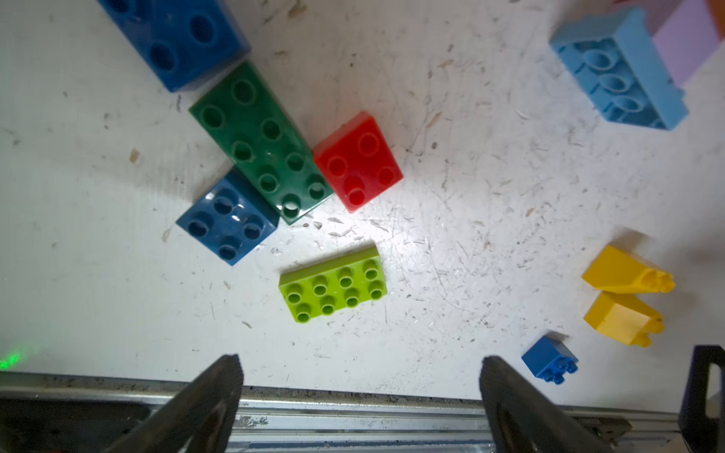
[request] Range to the lime-green long studded plastic brick near x=333, y=288? A rough figure will do.
[reply] 157 mm
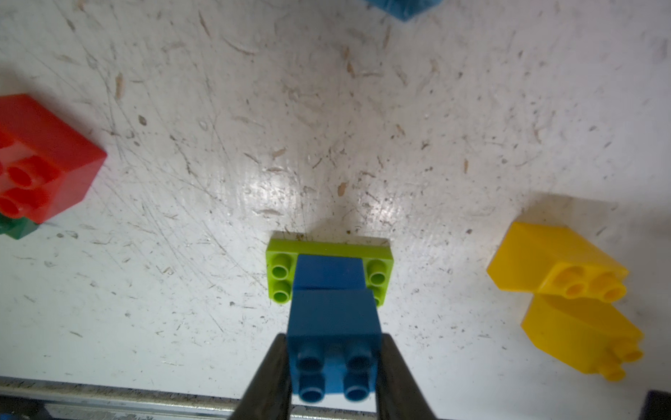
[request] Range to the table near x=325, y=126? A rough figure will do.
[reply] 96 mm
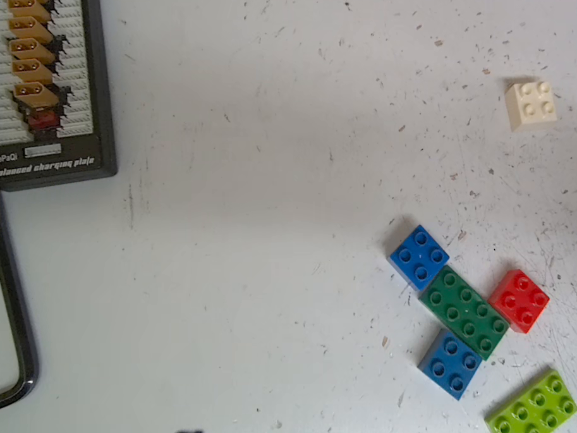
[request] Range to pixel x=576, y=335? A rough figure will do.
[reply] 276 mm
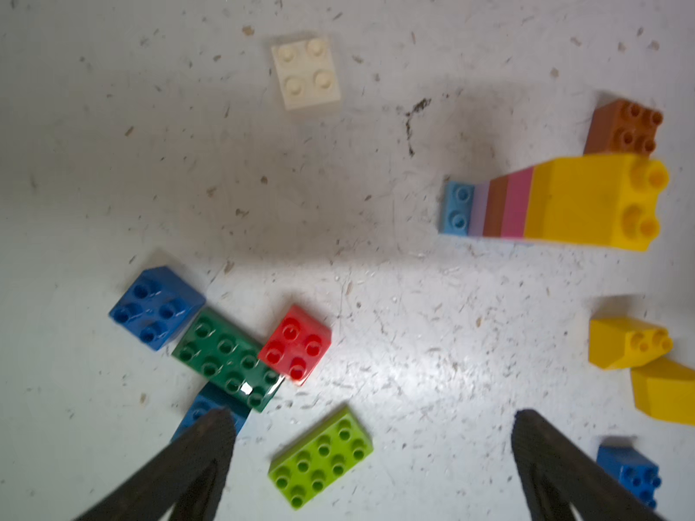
[request] Range to the lime brick near x=320, y=456? A rough figure will do.
[reply] 186 mm
